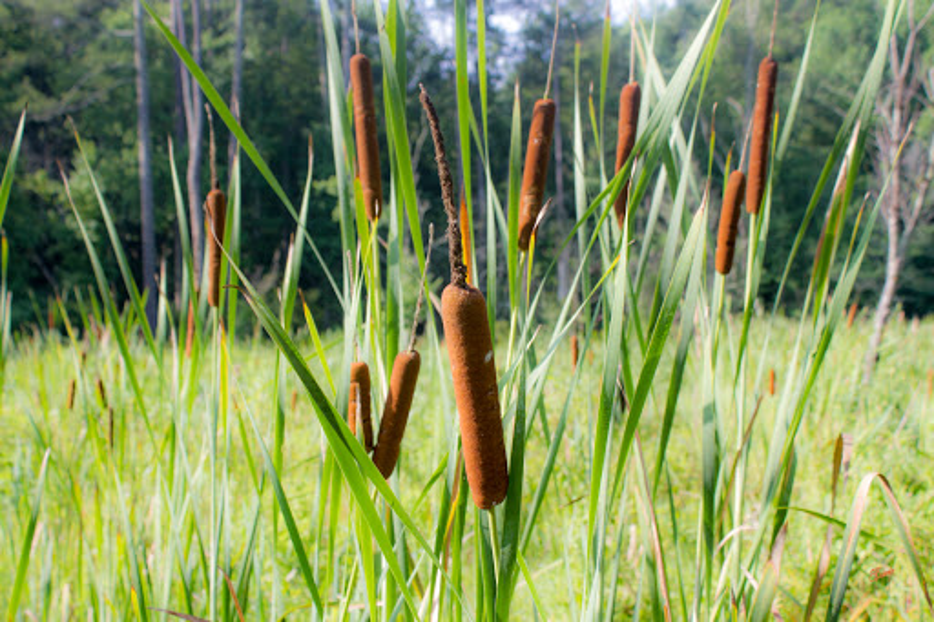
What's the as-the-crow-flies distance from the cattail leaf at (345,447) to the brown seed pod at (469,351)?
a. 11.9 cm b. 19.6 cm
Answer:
a. 11.9 cm
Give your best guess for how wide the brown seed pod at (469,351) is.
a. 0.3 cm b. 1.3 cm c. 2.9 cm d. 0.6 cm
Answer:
c. 2.9 cm
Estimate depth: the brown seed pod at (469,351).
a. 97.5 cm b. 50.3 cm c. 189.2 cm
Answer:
b. 50.3 cm
